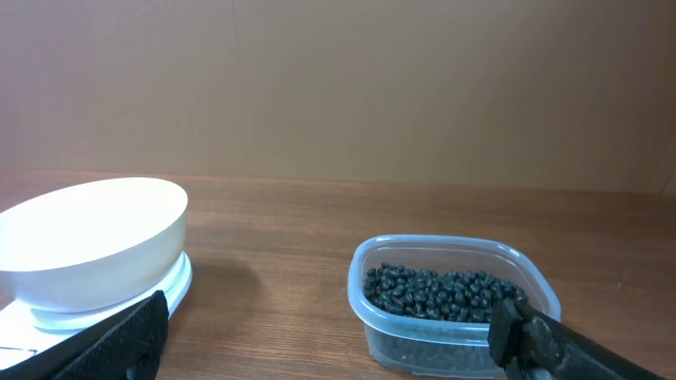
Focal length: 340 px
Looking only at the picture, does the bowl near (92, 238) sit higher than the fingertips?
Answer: Yes
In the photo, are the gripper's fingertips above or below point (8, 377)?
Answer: Above
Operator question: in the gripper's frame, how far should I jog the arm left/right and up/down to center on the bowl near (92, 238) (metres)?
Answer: 0.269 m left and 0.133 m down
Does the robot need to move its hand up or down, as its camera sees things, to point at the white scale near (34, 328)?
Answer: Down
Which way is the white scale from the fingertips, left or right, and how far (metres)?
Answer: 0.263 m left
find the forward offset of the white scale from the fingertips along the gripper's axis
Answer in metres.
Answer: 0.145 m
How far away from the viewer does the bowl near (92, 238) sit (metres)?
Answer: 0.374 m
